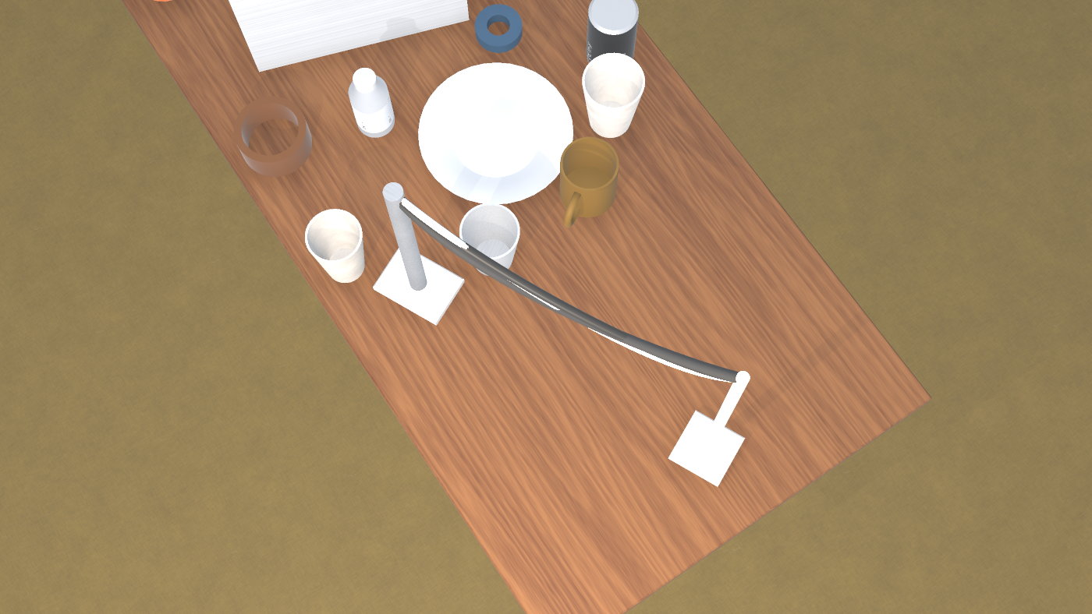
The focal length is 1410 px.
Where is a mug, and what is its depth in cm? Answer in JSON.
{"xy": [587, 172], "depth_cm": 189.2}
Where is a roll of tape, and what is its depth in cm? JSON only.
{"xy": [262, 114], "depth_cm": 190.0}
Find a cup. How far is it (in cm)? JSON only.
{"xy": [336, 244], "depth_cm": 184.3}
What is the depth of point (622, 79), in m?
1.870
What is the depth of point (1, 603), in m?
2.597
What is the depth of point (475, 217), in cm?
179.4
